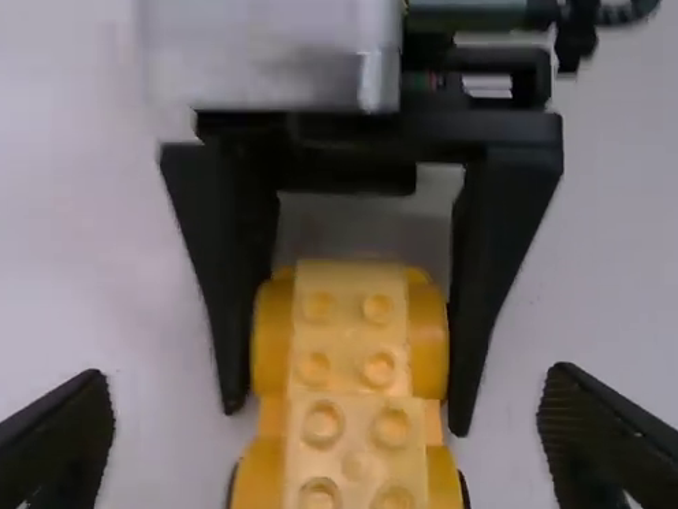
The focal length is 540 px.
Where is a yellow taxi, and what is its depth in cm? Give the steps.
Location: (354, 327)
Edges: (254, 392), (446, 392)
Size in the image = 446 - 254 = 192 px
Real size ≈ 5.1 cm
Distance from the camera = focal length × real size / size in the image = 540 × 5.1 / 192 = 14.3 cm
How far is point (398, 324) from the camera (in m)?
0.14
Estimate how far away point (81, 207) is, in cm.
20.8
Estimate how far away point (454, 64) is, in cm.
13.3
